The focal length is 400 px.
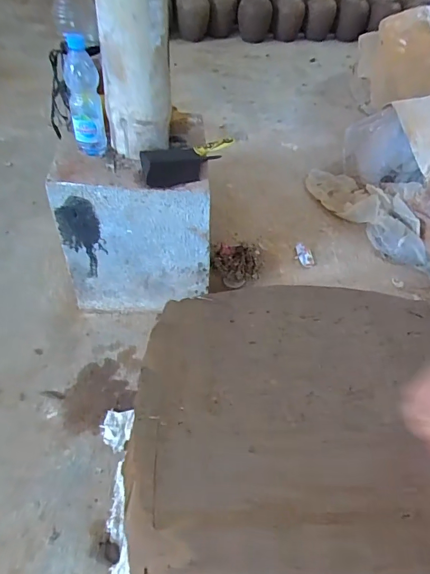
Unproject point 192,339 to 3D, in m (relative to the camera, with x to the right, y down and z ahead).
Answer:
(-0.030, 0.069, 0.531)

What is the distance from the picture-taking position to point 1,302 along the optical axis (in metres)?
1.119

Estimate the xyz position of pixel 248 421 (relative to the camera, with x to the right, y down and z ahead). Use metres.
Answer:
(0.038, 0.152, 0.455)

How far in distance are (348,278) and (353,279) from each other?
0.054ft

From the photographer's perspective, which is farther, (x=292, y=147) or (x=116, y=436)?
(x=292, y=147)

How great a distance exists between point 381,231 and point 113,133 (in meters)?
0.938

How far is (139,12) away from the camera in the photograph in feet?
2.384

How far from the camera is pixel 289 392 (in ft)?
1.565

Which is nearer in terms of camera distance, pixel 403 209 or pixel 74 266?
pixel 74 266

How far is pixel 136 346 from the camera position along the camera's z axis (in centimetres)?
107.9

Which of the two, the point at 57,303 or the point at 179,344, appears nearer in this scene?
the point at 179,344

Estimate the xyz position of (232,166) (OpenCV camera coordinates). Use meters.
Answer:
(0.072, -0.505, 1.690)

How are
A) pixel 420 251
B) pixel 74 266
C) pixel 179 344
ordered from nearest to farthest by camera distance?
pixel 179 344 < pixel 74 266 < pixel 420 251

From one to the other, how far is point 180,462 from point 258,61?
2.719 meters

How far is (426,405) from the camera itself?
0.402 metres

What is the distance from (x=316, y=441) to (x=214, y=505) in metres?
0.129

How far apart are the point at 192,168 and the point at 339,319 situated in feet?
1.608

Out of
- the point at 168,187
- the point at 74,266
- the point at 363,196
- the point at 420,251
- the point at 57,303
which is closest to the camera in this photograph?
the point at 168,187

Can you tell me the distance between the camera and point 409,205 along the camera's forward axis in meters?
1.402

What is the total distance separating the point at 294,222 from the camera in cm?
145.8

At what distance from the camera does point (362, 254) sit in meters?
1.358

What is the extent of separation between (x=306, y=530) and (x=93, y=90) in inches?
33.61

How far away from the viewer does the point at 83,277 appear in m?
1.048
